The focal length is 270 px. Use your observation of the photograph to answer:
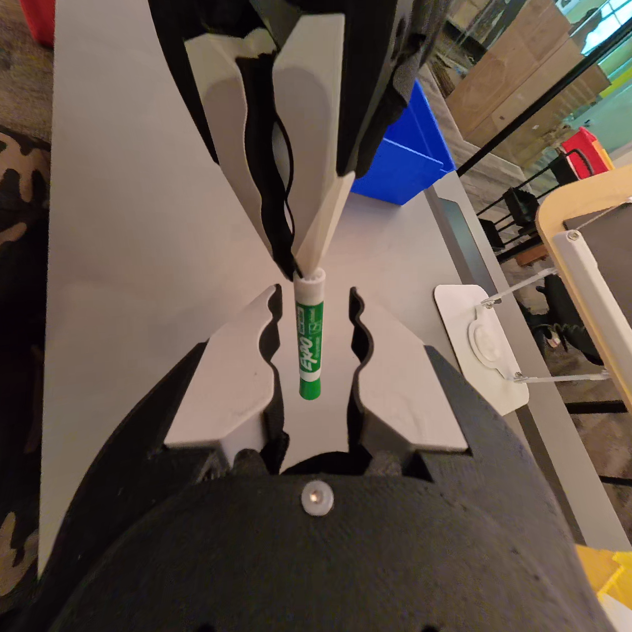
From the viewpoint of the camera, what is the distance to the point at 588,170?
143.0cm

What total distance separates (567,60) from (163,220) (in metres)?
3.66

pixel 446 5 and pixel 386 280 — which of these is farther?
pixel 386 280

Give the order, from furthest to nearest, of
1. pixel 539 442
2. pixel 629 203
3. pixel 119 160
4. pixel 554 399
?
pixel 554 399, pixel 539 442, pixel 629 203, pixel 119 160

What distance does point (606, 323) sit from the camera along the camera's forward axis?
293 millimetres

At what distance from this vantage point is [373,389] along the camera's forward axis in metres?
0.08

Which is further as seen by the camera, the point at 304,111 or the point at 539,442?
the point at 539,442

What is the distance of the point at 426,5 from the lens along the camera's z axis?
0.262 ft

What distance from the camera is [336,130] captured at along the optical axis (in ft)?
0.29

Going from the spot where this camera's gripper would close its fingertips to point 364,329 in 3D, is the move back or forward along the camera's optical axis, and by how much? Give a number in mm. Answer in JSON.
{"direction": "back", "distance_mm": 52}

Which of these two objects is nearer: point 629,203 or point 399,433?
point 399,433

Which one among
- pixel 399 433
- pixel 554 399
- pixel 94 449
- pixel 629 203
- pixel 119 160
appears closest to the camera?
pixel 399 433

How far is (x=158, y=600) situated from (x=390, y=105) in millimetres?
140

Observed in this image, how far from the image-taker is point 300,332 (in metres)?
0.17

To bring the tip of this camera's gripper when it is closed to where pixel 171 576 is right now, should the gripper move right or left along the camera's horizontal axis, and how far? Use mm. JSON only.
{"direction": "left", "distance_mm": 23}

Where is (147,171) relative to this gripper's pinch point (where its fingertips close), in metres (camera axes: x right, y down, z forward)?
(-0.178, -0.137, 0.127)

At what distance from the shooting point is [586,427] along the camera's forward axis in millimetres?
1979

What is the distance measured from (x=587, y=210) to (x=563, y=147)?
1862mm

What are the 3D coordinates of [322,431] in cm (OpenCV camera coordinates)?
(0.6, 11.9, 27.2)

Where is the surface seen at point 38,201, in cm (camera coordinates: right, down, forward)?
(-25.9, -10.7, 24.8)

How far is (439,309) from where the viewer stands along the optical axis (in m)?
0.43

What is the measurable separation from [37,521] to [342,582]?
29.4 cm

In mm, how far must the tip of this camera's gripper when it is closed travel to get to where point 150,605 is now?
130

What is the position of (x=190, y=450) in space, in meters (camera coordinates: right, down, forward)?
(-0.029, 0.031, 0.061)

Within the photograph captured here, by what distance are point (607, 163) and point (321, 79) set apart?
87.94 inches

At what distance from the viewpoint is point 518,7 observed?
146.32 inches

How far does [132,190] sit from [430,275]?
1.428 ft
